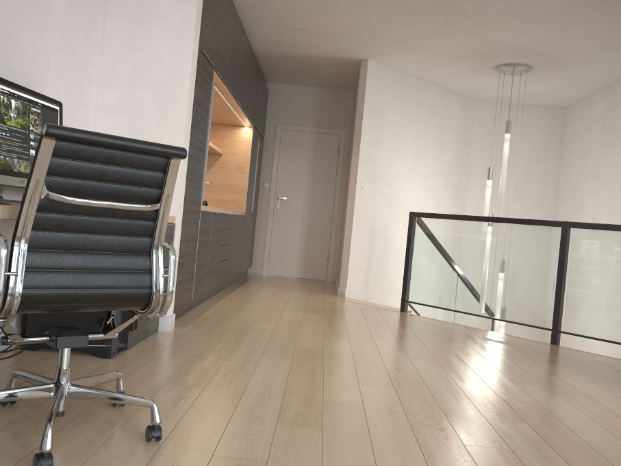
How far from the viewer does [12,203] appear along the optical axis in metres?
2.11

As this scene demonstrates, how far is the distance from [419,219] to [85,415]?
4.30 meters

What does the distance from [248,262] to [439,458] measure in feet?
19.7

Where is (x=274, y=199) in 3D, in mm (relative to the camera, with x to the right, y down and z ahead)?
(-509, -466, 8495)

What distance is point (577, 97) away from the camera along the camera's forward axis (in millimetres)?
7738

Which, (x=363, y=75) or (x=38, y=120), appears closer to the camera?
(x=38, y=120)

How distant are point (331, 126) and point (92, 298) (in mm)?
6813

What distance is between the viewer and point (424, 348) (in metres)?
4.24

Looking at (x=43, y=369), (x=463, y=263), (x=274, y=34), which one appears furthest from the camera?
(x=274, y=34)

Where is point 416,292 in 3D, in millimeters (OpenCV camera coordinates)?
(1040, 580, 5985)

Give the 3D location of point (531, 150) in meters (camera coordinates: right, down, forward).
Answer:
(3.04, -1.14, 8.40)

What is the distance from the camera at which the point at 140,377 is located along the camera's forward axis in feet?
9.19

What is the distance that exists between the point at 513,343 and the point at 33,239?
13.0 ft

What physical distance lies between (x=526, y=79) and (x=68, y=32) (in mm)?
5410

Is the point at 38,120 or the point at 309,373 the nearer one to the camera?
the point at 38,120

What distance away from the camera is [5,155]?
262cm

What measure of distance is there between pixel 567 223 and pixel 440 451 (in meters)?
3.25

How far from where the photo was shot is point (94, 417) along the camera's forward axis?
2.23 meters

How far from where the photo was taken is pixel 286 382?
298 cm

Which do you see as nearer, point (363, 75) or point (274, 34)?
point (274, 34)

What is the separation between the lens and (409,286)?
19.9 ft

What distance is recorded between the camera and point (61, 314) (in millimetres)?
3084

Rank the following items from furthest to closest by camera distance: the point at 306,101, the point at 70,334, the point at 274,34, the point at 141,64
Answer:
the point at 306,101 > the point at 274,34 > the point at 141,64 > the point at 70,334
